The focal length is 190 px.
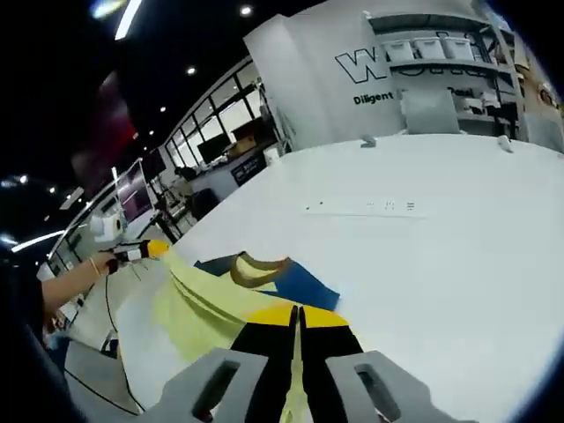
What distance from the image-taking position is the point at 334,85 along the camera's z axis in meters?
1.974

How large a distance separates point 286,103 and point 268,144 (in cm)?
66.7

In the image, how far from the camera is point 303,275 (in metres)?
0.265

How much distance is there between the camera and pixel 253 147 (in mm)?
2273

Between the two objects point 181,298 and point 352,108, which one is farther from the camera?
point 352,108

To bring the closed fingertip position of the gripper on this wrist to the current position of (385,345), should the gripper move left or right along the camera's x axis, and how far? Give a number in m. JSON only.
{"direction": "right", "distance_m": 0.087}

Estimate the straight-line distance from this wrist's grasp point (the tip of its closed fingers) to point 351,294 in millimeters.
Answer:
118

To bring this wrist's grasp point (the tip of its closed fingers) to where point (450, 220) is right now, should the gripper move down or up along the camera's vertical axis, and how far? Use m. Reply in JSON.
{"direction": "up", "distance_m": 0.054}

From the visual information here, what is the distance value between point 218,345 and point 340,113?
268.1cm

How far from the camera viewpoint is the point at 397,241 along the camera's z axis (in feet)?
0.838

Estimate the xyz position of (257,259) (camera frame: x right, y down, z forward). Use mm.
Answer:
(-65, 76, 350)

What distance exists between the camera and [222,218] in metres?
0.610

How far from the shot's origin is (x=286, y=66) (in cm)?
189.4

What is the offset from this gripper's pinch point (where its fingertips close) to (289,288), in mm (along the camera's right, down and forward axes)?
(-14, 43, 127)

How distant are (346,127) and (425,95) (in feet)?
4.530

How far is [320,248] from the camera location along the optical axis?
311 millimetres

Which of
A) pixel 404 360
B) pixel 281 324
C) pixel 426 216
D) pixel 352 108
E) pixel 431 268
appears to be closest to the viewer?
pixel 281 324

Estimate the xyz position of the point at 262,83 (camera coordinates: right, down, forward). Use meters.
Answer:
(-0.426, -1.986, 2.148)

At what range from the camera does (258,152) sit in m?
2.367

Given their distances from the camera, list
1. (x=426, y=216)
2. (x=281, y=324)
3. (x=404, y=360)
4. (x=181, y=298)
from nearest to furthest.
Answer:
(x=281, y=324) → (x=404, y=360) → (x=426, y=216) → (x=181, y=298)

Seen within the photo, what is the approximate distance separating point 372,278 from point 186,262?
0.461m

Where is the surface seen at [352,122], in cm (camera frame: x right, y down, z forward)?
(83.5, -132.3, 219.5)

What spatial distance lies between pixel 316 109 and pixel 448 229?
8.093 ft

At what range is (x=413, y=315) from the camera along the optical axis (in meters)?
0.156

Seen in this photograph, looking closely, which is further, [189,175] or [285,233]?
[189,175]

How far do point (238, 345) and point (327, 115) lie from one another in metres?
2.623
